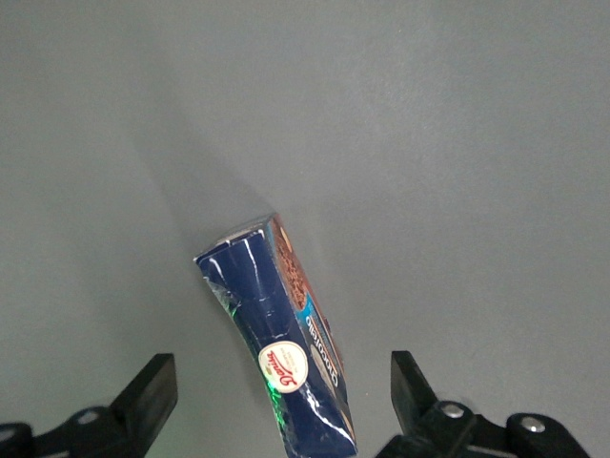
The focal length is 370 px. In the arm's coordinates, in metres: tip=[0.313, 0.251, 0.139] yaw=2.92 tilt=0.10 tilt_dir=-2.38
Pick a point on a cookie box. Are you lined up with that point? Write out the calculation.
Cookie box: pixel (282, 340)
Going straight down, the gripper lands at: (281, 324)
Gap right in the picture: about 0.000 m
Gap up in the picture: about -0.009 m
Picture right, in the arm's axes = (cos(yaw), sin(yaw)) = (cos(2.92), sin(2.92)) = (-0.976, 0.220)
Picture up, in the arm's axes = (-sin(yaw), cos(yaw)) = (-0.220, -0.976)
Move = gap right * picture right + gap up * picture up = 0.000 * (-0.976, 0.220) + (-0.009) * (-0.220, -0.976) = (0.002, 0.009) m
New position = tip + move = (0.313, 0.251) + (0.002, 0.009) = (0.315, 0.260) m
Distance to move = sqrt(0.002^2 + 0.009^2) = 0.009 m
Lined up (within 0.02 m)? 0.009 < 0.02, so yes
